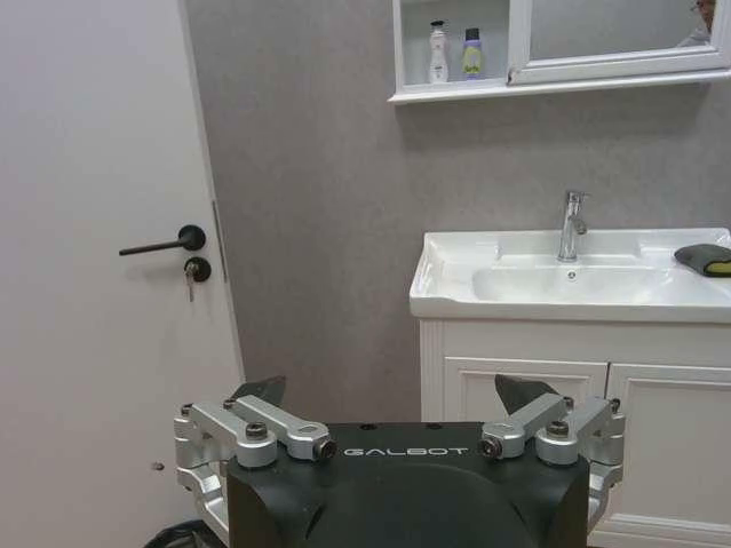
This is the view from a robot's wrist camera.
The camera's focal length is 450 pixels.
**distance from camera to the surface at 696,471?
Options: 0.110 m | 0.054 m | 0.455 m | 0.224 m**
0.224 m

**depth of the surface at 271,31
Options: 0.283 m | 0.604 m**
0.283 m

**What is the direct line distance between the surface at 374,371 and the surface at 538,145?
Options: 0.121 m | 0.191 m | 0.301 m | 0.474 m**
0.191 m

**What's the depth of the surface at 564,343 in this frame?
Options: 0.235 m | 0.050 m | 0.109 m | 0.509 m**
0.235 m

